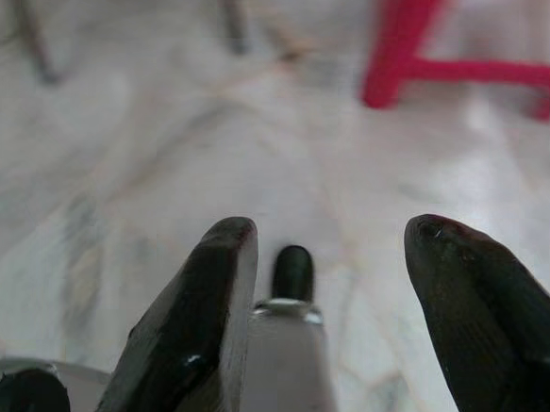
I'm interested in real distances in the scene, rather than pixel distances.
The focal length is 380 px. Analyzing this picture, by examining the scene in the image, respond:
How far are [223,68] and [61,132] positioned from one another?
1.224ft

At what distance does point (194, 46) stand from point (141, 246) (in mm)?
429

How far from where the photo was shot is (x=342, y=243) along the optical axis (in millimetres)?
680

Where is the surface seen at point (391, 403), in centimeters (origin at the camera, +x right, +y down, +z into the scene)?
(19.3, 33.0, 64.2)

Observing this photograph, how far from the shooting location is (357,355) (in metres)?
0.656

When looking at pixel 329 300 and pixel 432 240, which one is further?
pixel 329 300

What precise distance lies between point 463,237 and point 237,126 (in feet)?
2.355

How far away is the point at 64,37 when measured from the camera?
32.98 inches

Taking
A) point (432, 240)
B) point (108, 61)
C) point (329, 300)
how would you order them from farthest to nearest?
point (108, 61) → point (329, 300) → point (432, 240)

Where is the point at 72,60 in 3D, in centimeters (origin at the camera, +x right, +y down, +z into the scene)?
(-44.5, -31.8, 83.2)

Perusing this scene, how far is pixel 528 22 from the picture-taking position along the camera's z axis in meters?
0.790

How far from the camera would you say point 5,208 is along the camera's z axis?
80.8 centimetres

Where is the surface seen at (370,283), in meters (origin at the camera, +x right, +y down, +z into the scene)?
(0.164, 0.134, 0.665)

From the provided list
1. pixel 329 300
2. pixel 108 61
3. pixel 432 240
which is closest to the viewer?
pixel 432 240

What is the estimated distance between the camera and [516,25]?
790mm

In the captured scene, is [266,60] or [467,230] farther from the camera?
[266,60]

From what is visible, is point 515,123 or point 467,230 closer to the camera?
point 467,230

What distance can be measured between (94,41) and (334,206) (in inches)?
24.89

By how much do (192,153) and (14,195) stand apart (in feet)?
1.297

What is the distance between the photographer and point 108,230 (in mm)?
757

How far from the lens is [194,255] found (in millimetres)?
75

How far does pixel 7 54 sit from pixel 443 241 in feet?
3.458

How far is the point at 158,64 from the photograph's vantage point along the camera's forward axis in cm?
80.9
